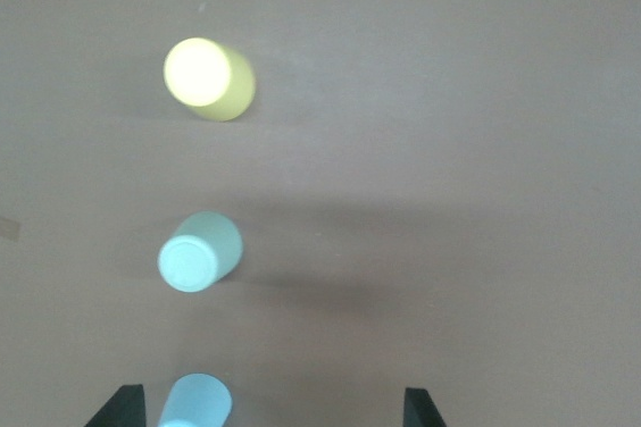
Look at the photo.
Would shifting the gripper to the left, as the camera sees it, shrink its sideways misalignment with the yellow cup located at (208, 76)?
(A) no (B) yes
B
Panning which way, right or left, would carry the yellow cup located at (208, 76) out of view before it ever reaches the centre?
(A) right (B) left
A
